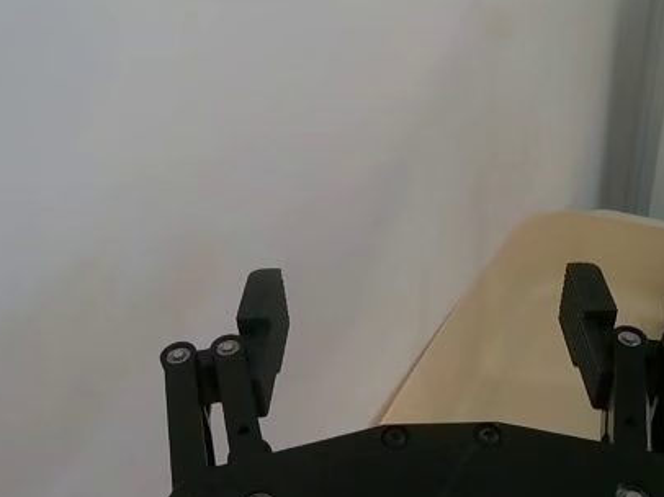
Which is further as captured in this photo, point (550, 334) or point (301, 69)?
point (550, 334)

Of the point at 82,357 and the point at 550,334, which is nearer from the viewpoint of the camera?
the point at 82,357

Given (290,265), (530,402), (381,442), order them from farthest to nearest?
(530,402), (290,265), (381,442)

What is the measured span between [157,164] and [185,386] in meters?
0.097

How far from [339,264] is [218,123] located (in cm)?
11.8

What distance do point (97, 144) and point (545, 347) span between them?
43.1cm

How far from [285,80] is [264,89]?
0.048ft

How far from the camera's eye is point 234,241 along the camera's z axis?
10.34 inches

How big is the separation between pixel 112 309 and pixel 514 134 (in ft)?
1.392

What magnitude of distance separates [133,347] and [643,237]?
470 millimetres

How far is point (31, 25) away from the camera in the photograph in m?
0.177

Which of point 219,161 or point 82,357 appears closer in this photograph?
point 82,357

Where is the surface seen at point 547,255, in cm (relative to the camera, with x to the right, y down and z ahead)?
(19.8, 0.7, 57.5)

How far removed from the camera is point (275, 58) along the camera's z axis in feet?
0.875

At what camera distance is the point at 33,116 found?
0.181m

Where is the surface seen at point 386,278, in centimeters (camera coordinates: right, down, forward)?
(3.4, 1.8, 38.9)

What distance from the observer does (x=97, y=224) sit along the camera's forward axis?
20.5cm

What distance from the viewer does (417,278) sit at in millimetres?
428

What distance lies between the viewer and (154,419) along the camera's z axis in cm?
24.0

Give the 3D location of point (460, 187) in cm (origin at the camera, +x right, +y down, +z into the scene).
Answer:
(9.4, -4.5, 46.3)

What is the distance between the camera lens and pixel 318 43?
0.290 meters

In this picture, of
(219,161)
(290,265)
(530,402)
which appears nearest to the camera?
(219,161)

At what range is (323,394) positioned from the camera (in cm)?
35.0
